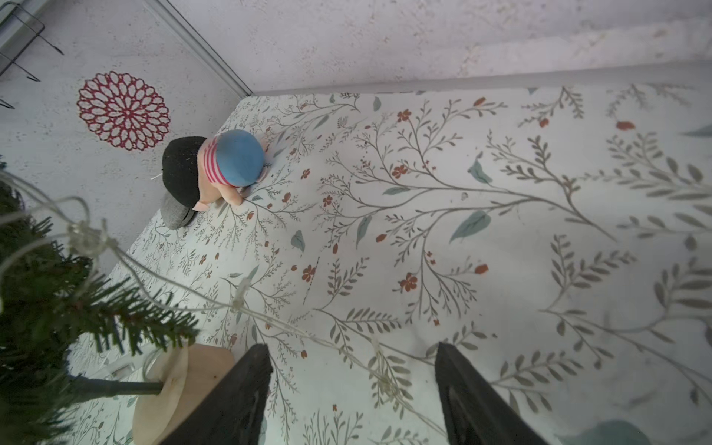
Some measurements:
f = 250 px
Query: camera to the plush toy distance pls
Use cm.
Result: About 38.3 centimeters.
Query: wondering how long the plush toy is
Use cm.
Result: About 16.3 centimeters.
